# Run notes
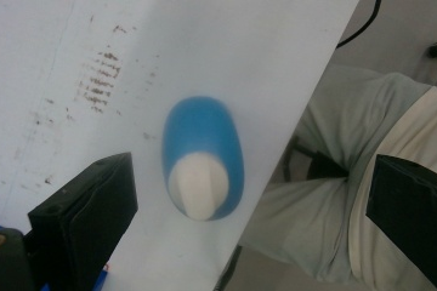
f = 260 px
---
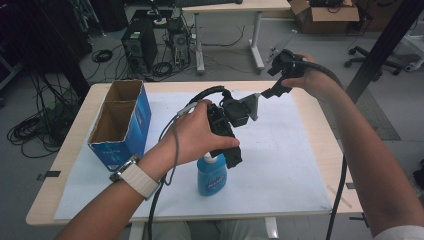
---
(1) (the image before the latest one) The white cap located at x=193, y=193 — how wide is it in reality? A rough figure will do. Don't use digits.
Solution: Three centimetres
